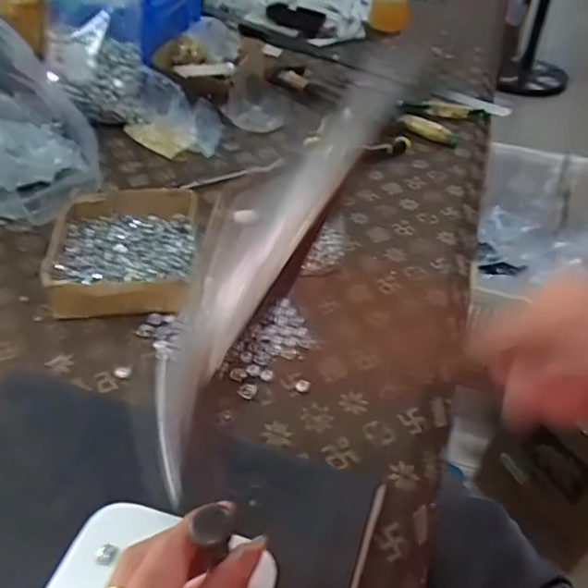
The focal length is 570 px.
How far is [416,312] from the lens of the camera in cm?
51.1

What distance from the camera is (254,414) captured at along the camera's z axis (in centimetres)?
42.1

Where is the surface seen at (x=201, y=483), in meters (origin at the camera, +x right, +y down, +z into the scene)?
(-0.060, 0.121, 0.366)

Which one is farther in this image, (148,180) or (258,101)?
(258,101)

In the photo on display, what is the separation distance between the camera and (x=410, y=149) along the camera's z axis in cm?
72.0

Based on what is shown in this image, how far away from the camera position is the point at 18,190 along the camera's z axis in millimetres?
612

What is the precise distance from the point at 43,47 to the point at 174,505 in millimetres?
578

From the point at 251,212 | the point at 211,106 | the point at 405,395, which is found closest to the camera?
the point at 405,395

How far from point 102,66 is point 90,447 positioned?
1.601 ft

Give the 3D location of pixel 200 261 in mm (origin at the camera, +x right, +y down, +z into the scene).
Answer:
(-86, -30, 523)

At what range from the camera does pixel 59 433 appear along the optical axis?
1.314 ft

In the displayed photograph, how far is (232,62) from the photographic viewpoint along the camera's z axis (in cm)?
83.5

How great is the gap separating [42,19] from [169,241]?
1.137ft

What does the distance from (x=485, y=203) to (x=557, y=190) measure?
7.70 inches

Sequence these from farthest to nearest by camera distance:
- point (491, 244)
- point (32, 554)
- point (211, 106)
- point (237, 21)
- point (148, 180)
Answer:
point (491, 244)
point (237, 21)
point (211, 106)
point (148, 180)
point (32, 554)

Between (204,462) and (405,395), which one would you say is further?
(405,395)

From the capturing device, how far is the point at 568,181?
4.964 ft

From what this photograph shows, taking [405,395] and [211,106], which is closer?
[405,395]

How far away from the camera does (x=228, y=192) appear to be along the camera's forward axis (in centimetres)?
62.1

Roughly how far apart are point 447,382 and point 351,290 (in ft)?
0.393

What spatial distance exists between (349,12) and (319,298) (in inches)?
29.97

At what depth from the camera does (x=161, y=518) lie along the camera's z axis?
1.148 feet

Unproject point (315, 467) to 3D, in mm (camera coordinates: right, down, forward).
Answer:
(15, 118, 389)
